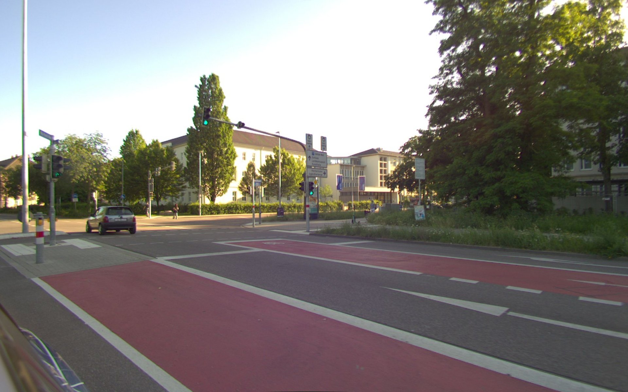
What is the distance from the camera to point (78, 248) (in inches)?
427

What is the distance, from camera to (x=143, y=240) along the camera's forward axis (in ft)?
45.3

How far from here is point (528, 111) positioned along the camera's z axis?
652 inches

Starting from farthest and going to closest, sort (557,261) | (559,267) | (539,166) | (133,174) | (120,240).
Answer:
(133,174) > (539,166) > (120,240) > (557,261) > (559,267)

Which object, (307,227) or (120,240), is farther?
(307,227)

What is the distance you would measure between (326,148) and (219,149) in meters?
32.0

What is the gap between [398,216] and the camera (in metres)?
21.1

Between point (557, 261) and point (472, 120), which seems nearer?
point (557, 261)

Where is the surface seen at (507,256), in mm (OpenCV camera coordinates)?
(5963, 1821, 9827)

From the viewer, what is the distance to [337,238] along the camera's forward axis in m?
16.6

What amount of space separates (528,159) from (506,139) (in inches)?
138

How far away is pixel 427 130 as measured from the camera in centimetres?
2500

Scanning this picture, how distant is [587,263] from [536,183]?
9570 millimetres

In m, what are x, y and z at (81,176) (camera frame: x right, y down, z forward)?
(-27.80, -2.17, 39.93)

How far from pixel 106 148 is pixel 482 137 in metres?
43.4

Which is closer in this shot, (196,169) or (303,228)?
(303,228)

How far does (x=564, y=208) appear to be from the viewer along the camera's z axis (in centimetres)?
1732

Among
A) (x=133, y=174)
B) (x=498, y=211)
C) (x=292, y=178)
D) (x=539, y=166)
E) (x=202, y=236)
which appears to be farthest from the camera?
(x=292, y=178)

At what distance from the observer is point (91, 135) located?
41182mm

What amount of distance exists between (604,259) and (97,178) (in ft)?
160

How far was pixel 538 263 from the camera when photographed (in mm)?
8437

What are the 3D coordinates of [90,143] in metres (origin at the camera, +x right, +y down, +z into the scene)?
(-27.42, -6.26, 40.89)

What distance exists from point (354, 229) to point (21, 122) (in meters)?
17.1
